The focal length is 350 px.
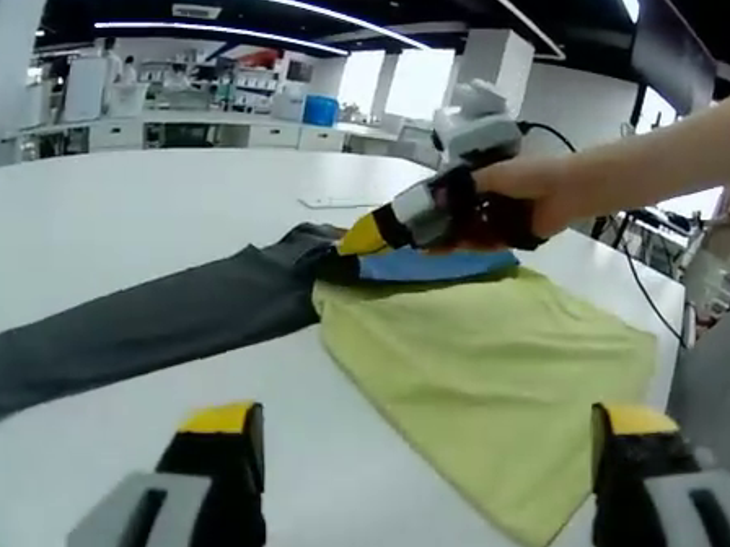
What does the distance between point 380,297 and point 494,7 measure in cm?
469.6

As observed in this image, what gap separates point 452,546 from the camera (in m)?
0.13

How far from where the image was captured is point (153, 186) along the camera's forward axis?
21.58 inches

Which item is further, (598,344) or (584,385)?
(598,344)

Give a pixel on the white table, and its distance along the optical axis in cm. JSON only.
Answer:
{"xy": [132, 207], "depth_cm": 44.3}

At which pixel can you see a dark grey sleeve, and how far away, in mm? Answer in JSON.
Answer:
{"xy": [149, 324], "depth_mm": 238}

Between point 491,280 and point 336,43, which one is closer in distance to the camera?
point 491,280

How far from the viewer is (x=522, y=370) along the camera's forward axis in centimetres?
26.8

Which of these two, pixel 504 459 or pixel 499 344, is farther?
pixel 499 344

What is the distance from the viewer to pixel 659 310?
442mm

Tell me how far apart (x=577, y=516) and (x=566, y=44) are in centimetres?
552.8

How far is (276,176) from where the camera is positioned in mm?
742

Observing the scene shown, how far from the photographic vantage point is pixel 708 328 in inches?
24.80

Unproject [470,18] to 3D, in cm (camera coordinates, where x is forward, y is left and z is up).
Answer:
(376.4, -133.7, 367.1)

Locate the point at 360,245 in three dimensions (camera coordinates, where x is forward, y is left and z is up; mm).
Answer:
(290, 4, 24)

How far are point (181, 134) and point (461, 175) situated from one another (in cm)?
327.1

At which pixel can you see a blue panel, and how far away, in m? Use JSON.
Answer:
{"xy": [442, 266], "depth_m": 0.409}

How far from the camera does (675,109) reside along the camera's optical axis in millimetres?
667

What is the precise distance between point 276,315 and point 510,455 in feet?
0.69

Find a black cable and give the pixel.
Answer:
(641, 287)

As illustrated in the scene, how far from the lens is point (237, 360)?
0.23 m
